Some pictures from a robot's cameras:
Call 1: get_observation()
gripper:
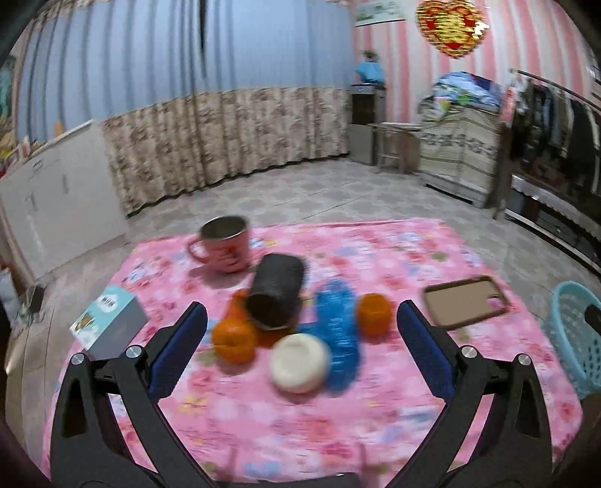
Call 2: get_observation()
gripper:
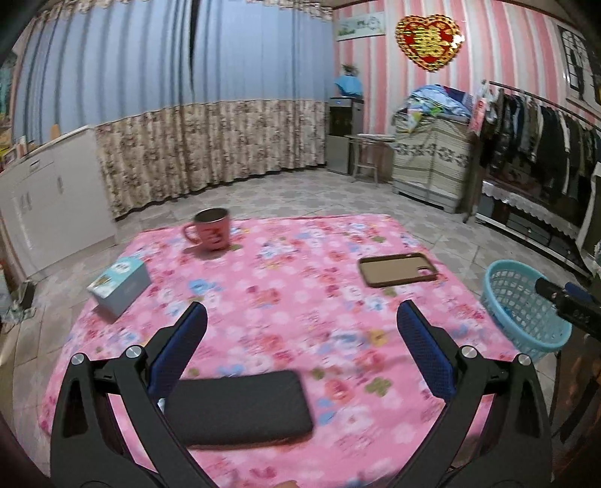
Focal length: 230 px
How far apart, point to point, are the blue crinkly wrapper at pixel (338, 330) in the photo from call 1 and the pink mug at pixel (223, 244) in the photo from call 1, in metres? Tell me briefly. I'd say 0.189 m.
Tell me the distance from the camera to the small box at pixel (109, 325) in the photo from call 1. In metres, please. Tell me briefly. Its depth is about 0.195 m.
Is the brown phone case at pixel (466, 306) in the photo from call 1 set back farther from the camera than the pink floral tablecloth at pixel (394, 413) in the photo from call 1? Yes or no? yes
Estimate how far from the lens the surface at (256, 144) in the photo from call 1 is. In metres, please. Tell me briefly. It's roughly 2.321 m from the lens.
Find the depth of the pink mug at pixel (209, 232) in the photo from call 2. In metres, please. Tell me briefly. It's roughly 0.424 m from the lens.
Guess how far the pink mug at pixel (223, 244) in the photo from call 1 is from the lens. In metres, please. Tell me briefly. I'd say 0.308 m.
